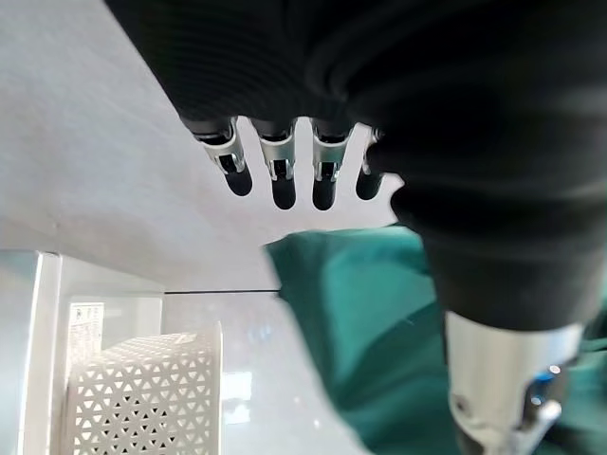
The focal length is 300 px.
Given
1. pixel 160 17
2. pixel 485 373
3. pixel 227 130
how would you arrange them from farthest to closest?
pixel 227 130
pixel 485 373
pixel 160 17

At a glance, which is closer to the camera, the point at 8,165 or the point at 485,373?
the point at 485,373

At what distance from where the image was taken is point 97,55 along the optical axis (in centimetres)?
70.6

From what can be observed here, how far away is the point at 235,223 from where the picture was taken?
79.2 centimetres

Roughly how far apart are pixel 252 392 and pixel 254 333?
0.504 ft

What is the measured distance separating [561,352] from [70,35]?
1019 millimetres

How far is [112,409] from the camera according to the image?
11.42 inches

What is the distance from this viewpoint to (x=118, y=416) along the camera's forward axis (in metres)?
0.29

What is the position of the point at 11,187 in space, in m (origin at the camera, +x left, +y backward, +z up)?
(0.640, -0.627, 0.119)

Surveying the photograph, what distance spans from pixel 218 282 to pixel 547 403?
0.76 m

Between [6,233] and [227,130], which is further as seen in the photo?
[6,233]

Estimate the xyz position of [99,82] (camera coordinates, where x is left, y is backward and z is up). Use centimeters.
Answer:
(50.5, -70.3, 38.1)

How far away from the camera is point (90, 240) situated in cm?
67.3

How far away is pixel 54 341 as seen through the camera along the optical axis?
247 millimetres

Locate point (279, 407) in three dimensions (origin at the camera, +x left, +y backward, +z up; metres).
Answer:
(0.087, -0.800, -0.443)

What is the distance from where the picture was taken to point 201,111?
0.284 ft

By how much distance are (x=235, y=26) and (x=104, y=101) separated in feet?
2.81

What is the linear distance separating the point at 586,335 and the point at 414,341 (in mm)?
112

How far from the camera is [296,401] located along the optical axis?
0.82 m

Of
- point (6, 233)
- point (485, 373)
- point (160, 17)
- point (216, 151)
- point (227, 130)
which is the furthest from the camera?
point (6, 233)

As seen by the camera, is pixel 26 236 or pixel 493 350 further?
pixel 26 236

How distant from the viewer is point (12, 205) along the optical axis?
0.62 m

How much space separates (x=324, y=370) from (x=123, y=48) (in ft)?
2.98
